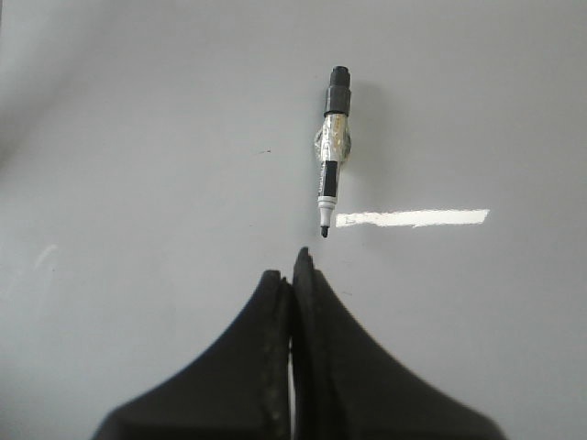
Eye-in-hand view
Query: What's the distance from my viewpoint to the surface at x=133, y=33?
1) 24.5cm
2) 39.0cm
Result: 2) 39.0cm
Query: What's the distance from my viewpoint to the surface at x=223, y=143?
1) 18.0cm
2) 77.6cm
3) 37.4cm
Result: 3) 37.4cm
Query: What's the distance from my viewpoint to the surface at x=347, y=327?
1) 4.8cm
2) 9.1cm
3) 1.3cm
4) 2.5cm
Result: 2) 9.1cm
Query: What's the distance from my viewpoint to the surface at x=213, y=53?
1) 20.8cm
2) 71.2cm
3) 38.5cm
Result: 3) 38.5cm
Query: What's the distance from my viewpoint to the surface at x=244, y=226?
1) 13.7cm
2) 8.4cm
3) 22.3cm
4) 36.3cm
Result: 4) 36.3cm
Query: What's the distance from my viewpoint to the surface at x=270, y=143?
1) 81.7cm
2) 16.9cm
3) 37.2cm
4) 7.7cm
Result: 3) 37.2cm
